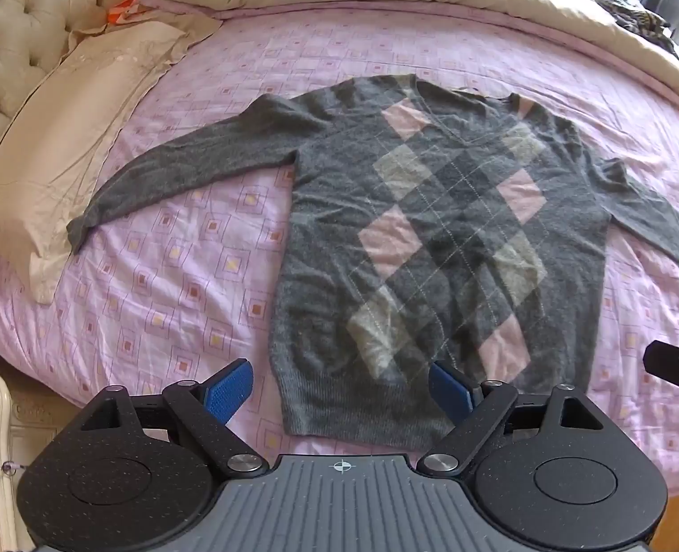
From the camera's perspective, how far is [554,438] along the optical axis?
0.198 feet

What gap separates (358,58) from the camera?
484mm

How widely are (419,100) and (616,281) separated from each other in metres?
0.362

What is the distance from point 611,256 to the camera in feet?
1.055

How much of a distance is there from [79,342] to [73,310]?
51 mm

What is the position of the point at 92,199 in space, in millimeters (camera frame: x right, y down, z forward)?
(-394, -127, 414)

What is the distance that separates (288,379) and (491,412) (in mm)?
250

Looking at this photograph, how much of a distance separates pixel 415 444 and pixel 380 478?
257 mm

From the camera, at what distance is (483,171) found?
14.48 inches

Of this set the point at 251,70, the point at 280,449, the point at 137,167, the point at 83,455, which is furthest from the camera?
the point at 251,70

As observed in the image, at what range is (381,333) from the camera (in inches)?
12.19

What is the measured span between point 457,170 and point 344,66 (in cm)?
27.7

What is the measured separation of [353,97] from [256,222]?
0.228m

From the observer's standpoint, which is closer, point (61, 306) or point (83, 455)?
point (83, 455)

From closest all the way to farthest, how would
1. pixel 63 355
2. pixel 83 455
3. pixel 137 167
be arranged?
1. pixel 83 455
2. pixel 63 355
3. pixel 137 167

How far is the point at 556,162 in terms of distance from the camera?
369mm

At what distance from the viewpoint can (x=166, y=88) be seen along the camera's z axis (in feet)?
1.677

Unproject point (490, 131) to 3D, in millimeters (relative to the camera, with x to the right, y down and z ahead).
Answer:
(205, -199, 393)

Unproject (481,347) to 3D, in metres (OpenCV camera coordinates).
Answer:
(0.137, 0.068, 0.297)

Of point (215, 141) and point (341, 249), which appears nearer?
point (341, 249)

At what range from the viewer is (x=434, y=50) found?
487 millimetres

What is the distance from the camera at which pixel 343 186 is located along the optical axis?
1.224 feet

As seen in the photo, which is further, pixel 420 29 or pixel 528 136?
pixel 420 29
